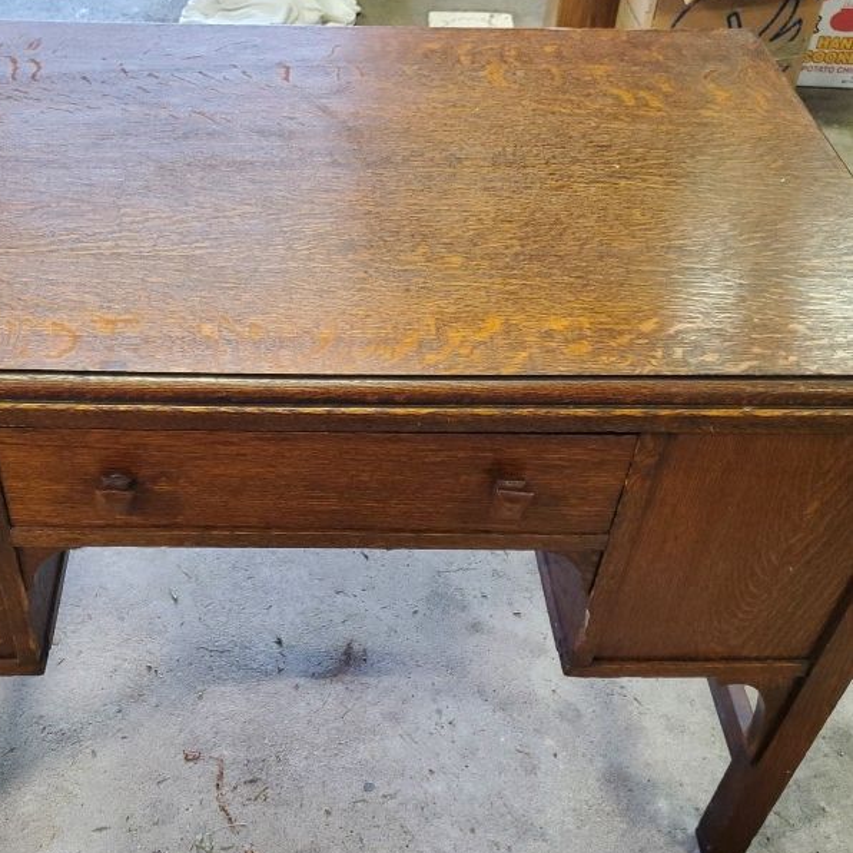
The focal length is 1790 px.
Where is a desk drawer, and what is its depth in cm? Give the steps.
Pixel: (311, 481)
Edges: (2, 477), (620, 481)
Span in pixels = √((620 - 2)² + (481 - 477)²) = 618 px
Real span ≈ 63.0 cm
Depth = focal length · real span / span in pixels = 1790 · 63.0 / 618 = 182.5 cm
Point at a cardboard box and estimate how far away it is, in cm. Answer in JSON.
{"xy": [729, 6], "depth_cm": 278.0}
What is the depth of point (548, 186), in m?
1.935
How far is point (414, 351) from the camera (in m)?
1.771
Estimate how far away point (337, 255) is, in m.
1.858
